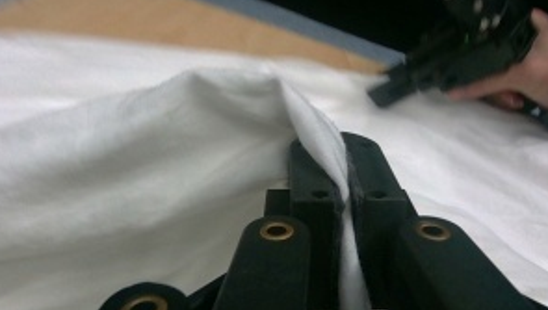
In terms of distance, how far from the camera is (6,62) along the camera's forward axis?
0.372 metres

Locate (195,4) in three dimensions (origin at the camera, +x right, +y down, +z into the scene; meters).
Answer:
(-0.091, -0.178, 0.477)

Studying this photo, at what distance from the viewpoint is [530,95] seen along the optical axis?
1.044ft

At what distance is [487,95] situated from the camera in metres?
0.349

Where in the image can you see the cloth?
(309, 130)

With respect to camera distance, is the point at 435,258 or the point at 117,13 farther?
the point at 117,13

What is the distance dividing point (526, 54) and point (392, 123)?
0.112 meters

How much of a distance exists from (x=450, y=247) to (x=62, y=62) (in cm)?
39.7

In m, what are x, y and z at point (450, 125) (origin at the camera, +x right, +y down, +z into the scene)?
(0.153, -0.026, 0.341)

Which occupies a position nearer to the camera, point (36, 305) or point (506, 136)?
point (36, 305)

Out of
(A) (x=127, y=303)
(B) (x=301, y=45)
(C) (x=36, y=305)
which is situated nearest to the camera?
(A) (x=127, y=303)

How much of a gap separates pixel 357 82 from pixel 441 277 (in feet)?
1.099

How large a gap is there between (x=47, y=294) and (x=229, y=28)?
12.72 inches

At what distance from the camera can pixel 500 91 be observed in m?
0.334

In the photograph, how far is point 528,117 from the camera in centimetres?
34.6

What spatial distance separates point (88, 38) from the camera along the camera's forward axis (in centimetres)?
40.9

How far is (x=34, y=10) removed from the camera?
1.429ft

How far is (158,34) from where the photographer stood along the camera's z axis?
0.427 metres
